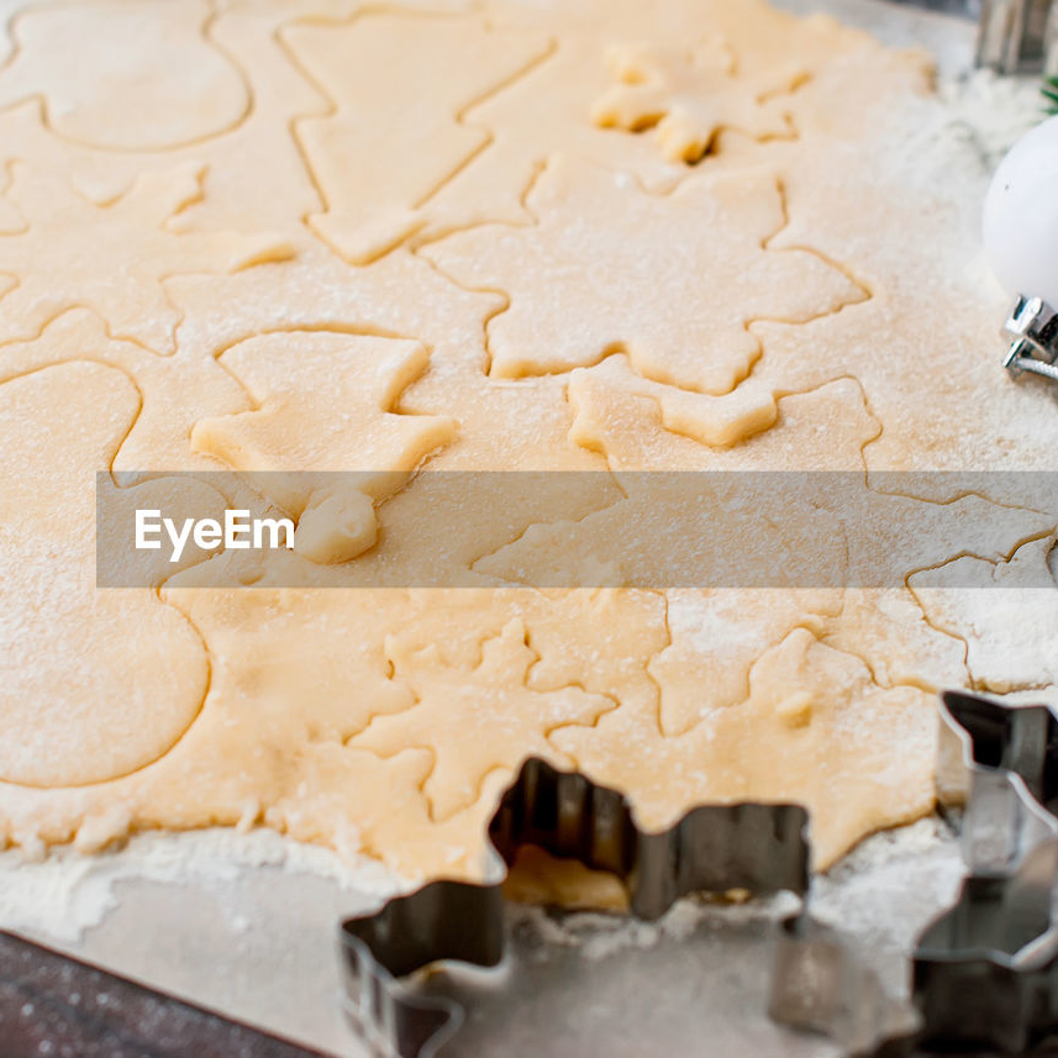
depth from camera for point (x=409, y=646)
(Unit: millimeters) 334 mm.
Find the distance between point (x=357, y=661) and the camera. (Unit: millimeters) 333 mm.
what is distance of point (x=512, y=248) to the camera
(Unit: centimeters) 41 cm.
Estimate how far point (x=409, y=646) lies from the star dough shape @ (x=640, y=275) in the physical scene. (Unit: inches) 4 in.
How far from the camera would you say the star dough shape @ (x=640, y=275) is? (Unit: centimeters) 40 cm.
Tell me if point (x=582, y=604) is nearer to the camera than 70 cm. Yes.
